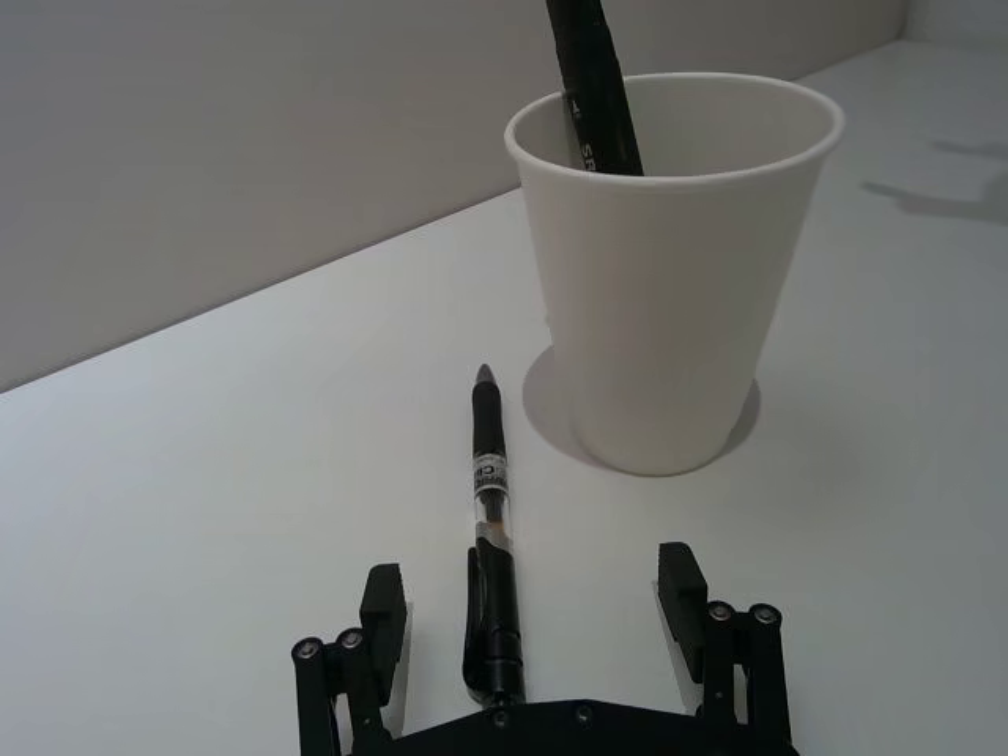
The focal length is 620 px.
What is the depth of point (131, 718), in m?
0.172
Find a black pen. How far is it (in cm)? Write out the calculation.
Location: (586, 54)
Edges: (564, 94), (622, 81)
Size in pixels = sqrt((622 - 564)**2 + (94 - 81)**2) = 59 px
True size ~ 1.8 cm
Distance = focal length * true size / size in pixels = 620 * 1.8 / 59 = 18.9 cm
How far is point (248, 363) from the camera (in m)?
0.291
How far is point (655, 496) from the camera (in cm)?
21.4
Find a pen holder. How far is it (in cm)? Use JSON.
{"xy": [663, 263], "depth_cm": 15.3}
